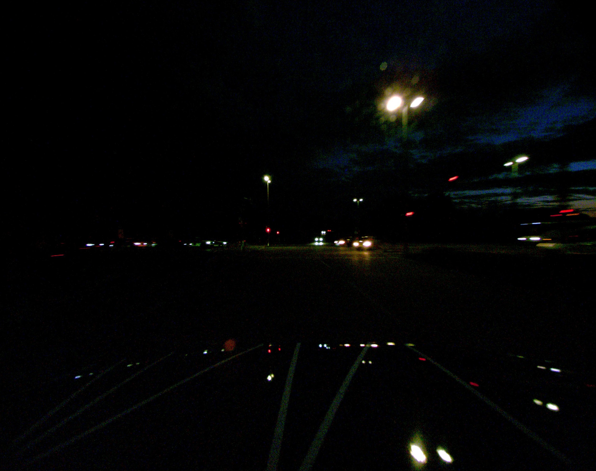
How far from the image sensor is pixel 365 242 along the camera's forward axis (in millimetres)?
22459

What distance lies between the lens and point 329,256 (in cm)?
1621

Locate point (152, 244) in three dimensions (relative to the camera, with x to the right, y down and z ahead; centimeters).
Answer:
(-2092, 101, 2985)

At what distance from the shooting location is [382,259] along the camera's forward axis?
13.7m

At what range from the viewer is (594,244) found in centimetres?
850

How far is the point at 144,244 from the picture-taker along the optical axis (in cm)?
2700

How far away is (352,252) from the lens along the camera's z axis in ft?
66.5

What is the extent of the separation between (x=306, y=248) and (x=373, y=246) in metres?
8.63

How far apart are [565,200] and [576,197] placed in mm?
536

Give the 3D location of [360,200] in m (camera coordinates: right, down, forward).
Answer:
(14.79, -8.98, 50.57)

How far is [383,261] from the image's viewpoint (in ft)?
42.3

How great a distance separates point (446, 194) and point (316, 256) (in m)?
52.0

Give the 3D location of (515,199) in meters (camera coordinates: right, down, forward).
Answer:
(29.02, -5.17, 28.13)

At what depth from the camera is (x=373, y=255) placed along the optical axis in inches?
654

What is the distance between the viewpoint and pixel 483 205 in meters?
33.3
